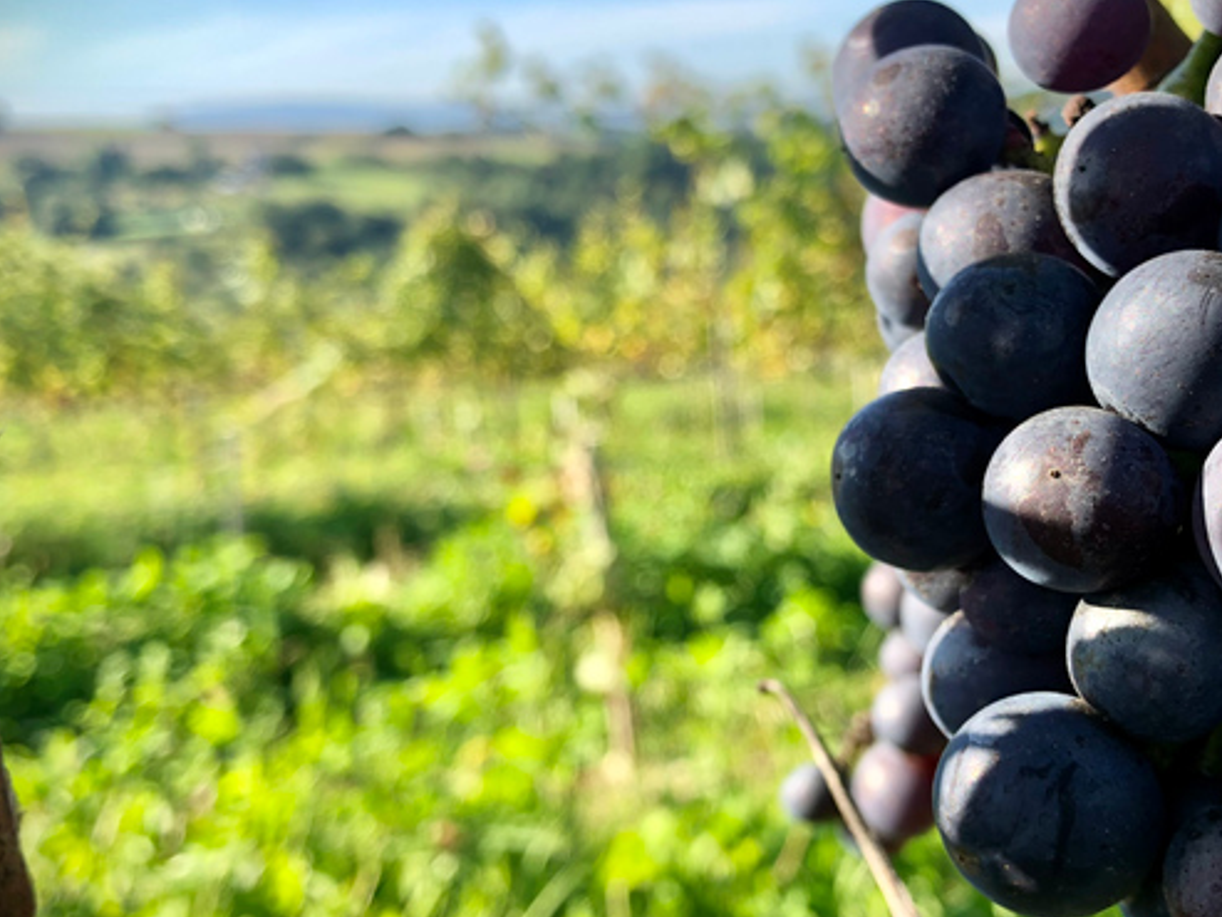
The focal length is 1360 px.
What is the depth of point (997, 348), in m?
0.10
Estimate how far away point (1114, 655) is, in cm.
9.1
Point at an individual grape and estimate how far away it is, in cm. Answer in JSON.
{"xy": [1049, 806], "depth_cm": 9.0}
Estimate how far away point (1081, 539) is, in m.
0.09
